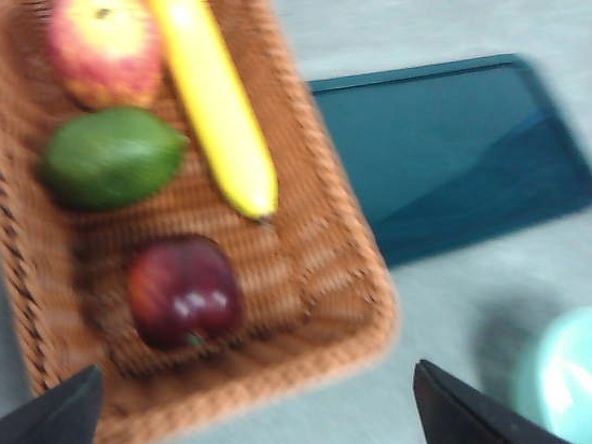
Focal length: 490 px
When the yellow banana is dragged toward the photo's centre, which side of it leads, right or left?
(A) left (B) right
B
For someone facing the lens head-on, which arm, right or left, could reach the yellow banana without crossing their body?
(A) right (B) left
A
